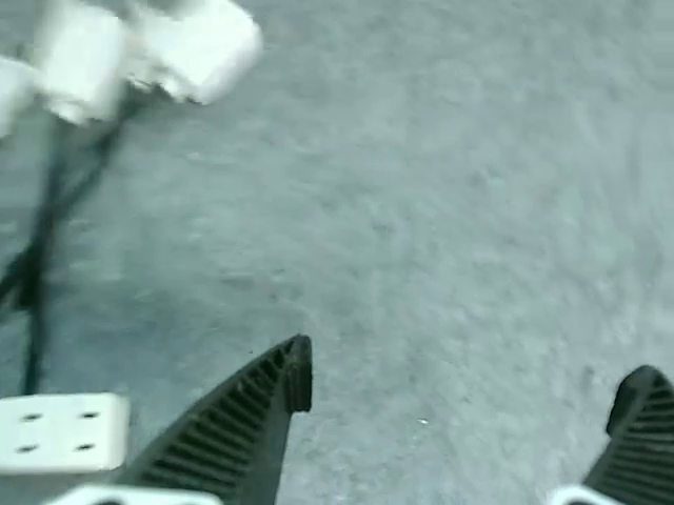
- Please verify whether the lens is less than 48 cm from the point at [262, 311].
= Yep
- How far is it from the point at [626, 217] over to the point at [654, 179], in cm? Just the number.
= 3.0
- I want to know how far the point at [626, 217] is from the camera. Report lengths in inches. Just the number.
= 9.9
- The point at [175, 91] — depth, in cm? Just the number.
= 23.8
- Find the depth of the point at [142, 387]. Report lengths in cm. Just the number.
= 21.1
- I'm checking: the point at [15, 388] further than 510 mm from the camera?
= Nope
